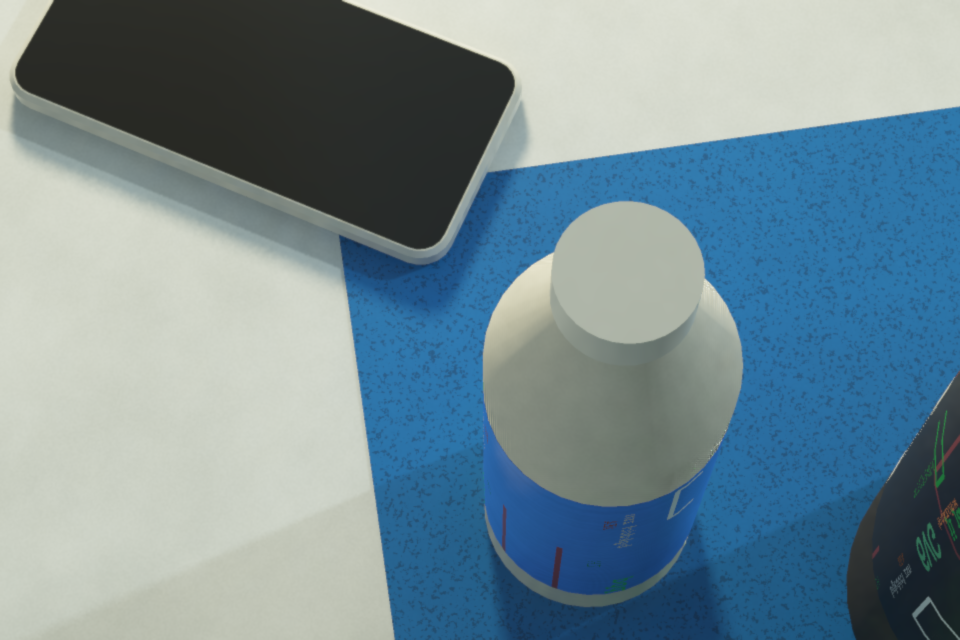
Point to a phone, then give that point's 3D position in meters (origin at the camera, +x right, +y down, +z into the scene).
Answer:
(285, 106), at (-0.057, -0.062, 0.592)

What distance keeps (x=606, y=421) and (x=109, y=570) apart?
0.19 m

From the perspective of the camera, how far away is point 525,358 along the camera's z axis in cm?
42.7

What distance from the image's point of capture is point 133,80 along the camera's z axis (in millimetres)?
595

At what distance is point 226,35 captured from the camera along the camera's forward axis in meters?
0.60

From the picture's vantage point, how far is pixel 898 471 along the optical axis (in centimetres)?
49.5

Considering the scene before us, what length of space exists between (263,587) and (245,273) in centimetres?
9.2

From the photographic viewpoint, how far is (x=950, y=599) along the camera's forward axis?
0.45m

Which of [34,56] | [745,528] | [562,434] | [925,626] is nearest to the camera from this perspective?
[562,434]

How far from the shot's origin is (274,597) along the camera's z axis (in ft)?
1.80

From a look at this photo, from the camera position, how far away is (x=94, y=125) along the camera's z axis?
59.1 centimetres

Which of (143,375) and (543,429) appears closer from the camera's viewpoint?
(543,429)

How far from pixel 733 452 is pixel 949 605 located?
0.385ft

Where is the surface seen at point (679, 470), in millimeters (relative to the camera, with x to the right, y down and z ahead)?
(43, 32, 437)

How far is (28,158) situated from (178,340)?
7.4cm

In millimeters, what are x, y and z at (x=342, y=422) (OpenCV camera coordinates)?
(-38, 29, 567)

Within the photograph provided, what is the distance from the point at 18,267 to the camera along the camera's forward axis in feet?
1.92

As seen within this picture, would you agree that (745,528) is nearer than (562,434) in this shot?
No
